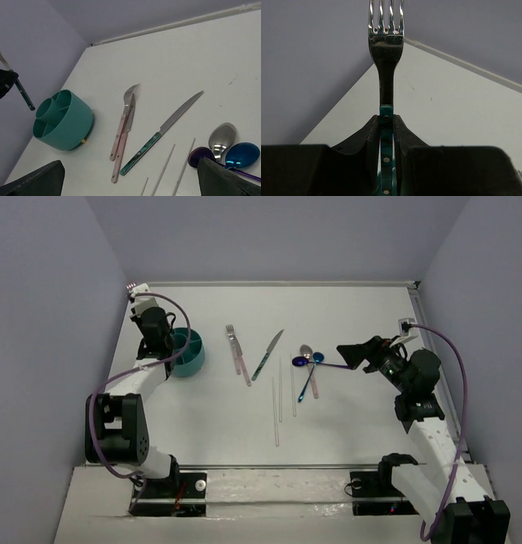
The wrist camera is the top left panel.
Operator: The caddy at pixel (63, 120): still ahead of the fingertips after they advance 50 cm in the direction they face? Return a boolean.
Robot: False
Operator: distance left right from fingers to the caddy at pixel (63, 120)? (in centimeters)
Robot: Left 16.9 cm
